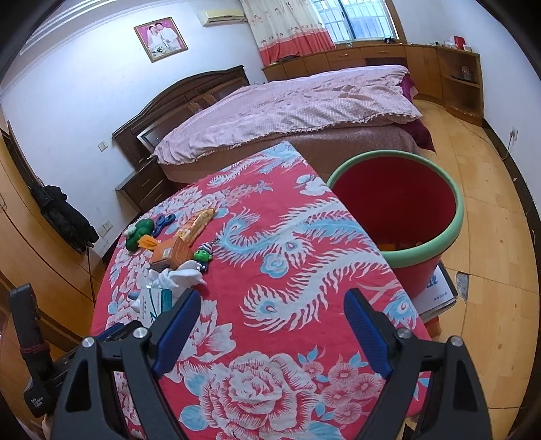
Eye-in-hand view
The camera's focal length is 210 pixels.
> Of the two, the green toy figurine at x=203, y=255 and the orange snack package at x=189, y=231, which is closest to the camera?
the green toy figurine
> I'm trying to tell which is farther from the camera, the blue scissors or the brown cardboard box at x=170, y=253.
the blue scissors
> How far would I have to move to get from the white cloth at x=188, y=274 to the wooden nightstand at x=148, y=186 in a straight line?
about 175.4 cm
